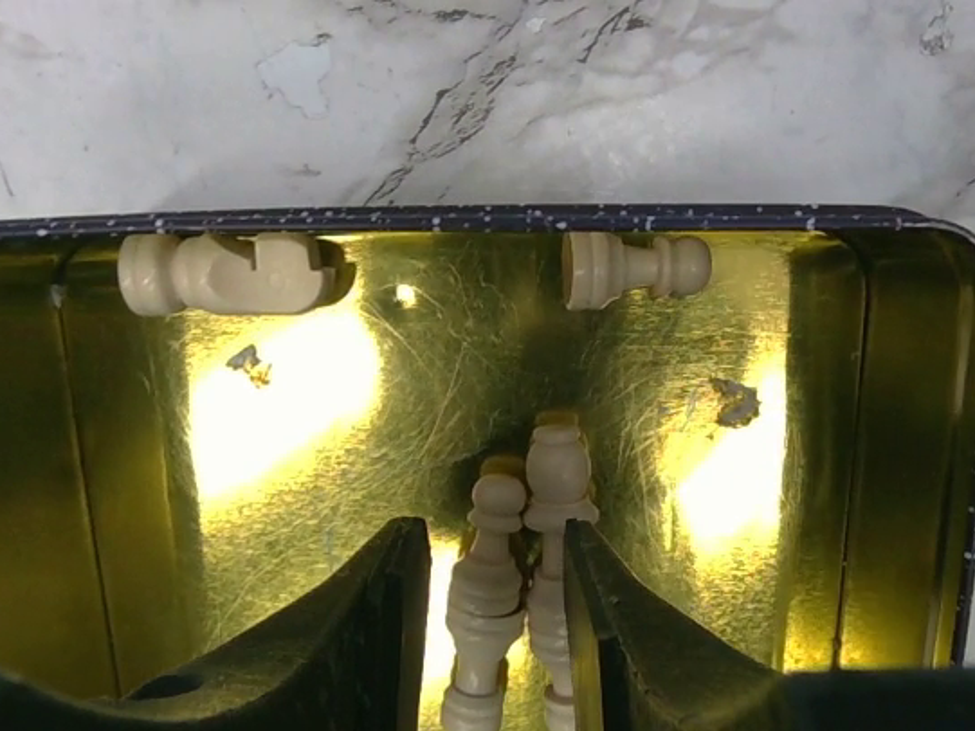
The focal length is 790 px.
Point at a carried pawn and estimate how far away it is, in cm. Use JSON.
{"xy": [482, 620], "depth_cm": 16.1}
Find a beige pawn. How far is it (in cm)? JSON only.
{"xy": [610, 269], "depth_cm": 14.5}
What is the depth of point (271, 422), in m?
0.173
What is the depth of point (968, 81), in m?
0.151
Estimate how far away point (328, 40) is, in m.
0.155
